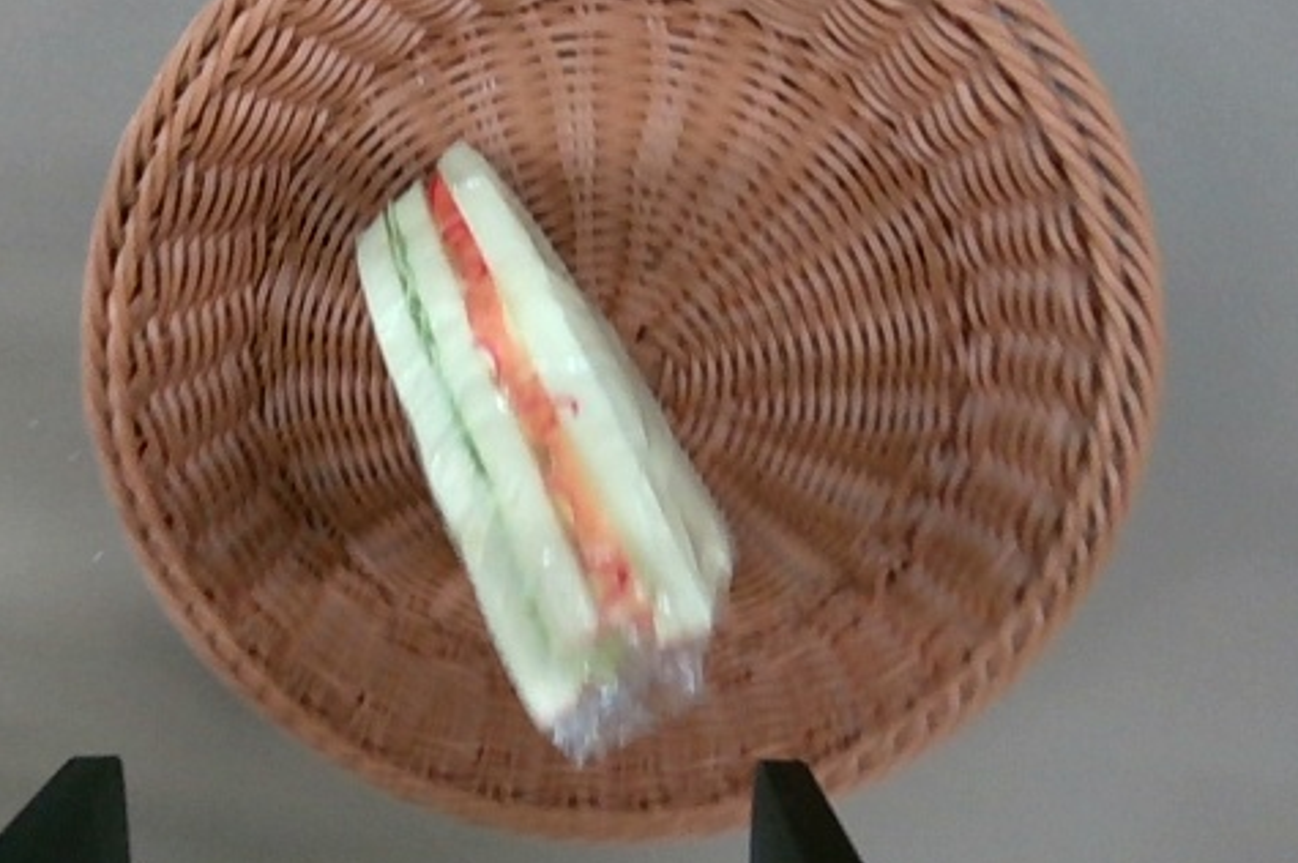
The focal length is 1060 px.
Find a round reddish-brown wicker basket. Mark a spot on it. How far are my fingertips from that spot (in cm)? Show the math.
Where the fingertips would meet: pixel (447, 774), depth ≈ 16.3 cm
Round reddish-brown wicker basket: pixel (875, 94), depth ≈ 29.0 cm
Forward = object depth - fingertip depth = 29.0 - 16.3 = 12.7 cm
Right of the fingertips ≈ 10.8 cm
Down from the fingertips ≈ -14.6 cm
Total distance = sqrt(forward^2 + right^2 + down^2) = sqrt(12.7^2 + 10.8^2 + (-14.6)^2) = 22.2 cm
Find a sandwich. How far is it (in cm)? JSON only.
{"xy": [534, 462], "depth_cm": 25.2}
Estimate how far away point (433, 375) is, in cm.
27.5
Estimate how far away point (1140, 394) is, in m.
0.277
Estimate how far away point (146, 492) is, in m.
0.309
